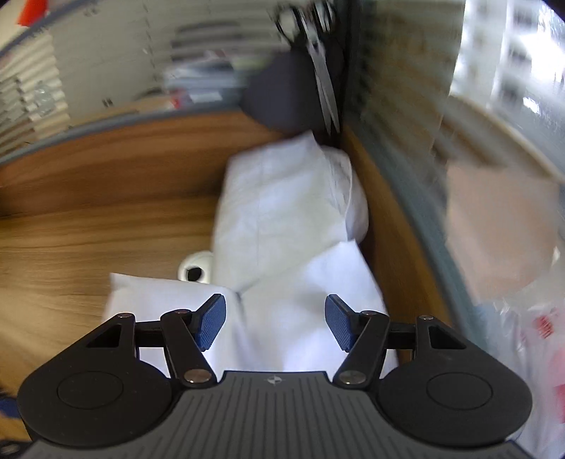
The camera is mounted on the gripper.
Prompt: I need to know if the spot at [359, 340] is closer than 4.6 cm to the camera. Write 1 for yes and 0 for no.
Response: 0

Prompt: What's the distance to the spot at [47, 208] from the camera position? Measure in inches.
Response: 13.3 in.

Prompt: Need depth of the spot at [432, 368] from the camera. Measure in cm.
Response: 5.5 cm.

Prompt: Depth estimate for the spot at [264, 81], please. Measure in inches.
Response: 10.2 in.

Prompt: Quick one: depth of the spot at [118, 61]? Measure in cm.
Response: 22.3 cm.

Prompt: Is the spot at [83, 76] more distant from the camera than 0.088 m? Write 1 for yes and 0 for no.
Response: 1

